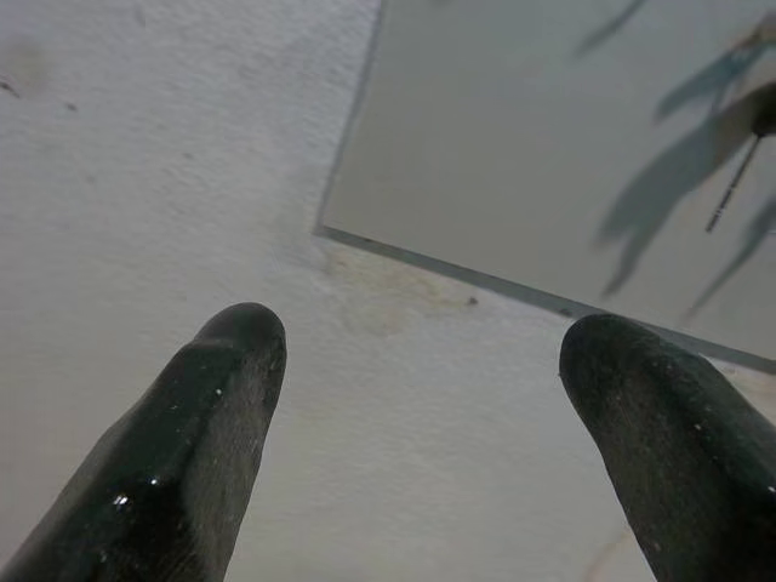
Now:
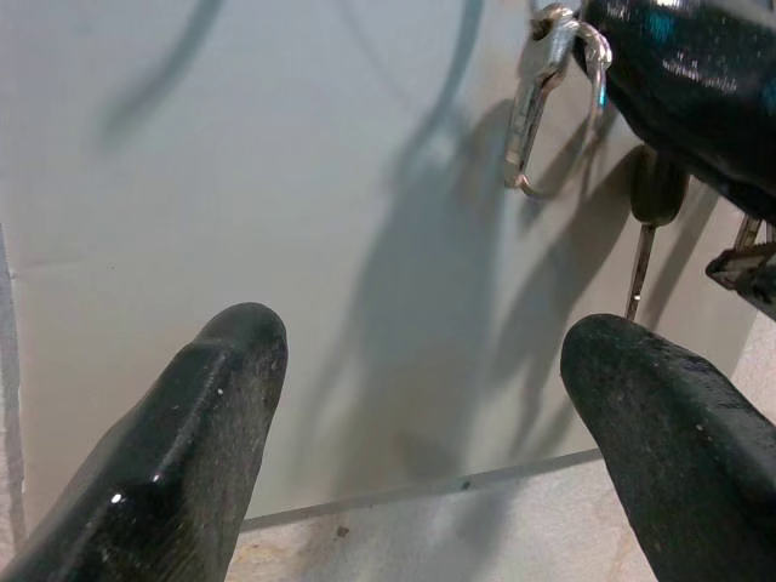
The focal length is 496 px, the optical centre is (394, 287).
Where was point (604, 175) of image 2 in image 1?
[739, 97]
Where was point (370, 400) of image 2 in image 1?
[520, 208]
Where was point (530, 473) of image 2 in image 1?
hidden
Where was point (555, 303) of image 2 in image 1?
[670, 188]
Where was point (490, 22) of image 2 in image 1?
out of view
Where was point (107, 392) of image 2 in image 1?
[387, 140]
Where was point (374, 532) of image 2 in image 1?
[491, 314]
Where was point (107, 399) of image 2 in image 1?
[385, 145]
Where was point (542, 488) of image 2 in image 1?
hidden
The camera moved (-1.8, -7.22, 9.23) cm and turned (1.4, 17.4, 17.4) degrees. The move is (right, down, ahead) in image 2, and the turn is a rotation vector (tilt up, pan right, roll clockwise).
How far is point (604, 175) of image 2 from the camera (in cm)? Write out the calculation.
In image 1: (739, 97)
Lens distortion: small
Corrected for the turn = (739, 97) rotated by (-1.4, -17.4, -17.4) degrees = (492, 73)
Shift in x = 492 - 604 = -112 px
Pixels from centre = 492 - 394 = 98 px
Depth = (focal length · move right - pixels from centre · move ahead) / shift = (496 · (-1.8) - 98 · 9.23) / (-112) = (-892.8 - 904.54) / (-112) = -1797.34 / (-112) = 16.0 cm
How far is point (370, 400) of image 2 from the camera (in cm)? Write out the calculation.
In image 1: (520, 208)
Lens distortion: small
Corrected for the turn = (520, 208) rotated by (-1.4, -17.4, -17.4) degrees = (342, 211)
Shift in y = 211 - 400 = -189 px
Pixels from centre = 211 - 287 = -76 px
Depth = (focal length · move down - pixels from centre · move ahead) / shift = (496 · (-7.22) - (-76) · 9.23) / (-189) = (-3581.12 - (-701.48)) / (-189) = -2879.64 / (-189) = 15.2 cm
